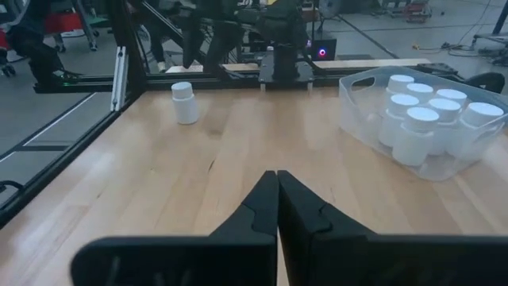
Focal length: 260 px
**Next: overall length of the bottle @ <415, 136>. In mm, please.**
79 millimeters

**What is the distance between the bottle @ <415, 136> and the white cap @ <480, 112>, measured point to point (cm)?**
8.0 centimeters

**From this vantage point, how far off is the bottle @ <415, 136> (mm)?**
331 millimeters

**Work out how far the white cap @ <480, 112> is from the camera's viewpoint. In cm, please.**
31.9 centimeters

